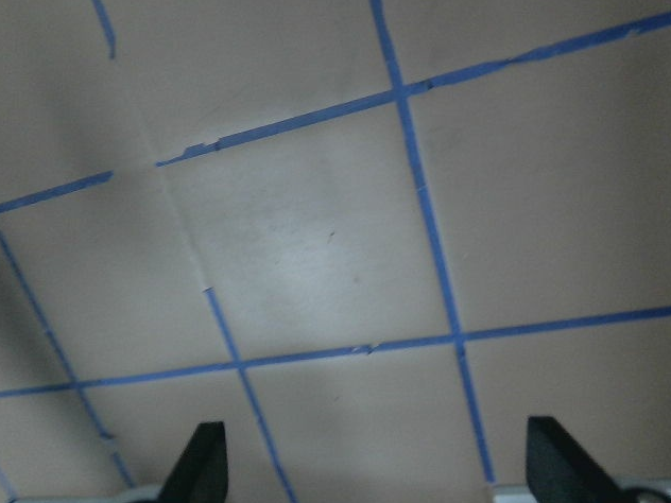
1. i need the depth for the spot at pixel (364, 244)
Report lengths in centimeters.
Roughly 47.2 cm.
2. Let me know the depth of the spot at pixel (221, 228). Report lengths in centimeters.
Roughly 50.6 cm.
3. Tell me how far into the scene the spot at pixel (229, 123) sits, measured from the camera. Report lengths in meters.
Roughly 0.459 m.
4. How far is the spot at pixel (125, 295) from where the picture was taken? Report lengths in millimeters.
Roughly 571 mm.
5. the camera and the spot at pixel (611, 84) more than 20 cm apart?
Yes.
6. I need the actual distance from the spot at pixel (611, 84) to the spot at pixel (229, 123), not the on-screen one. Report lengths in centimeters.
Roughly 32.2 cm.
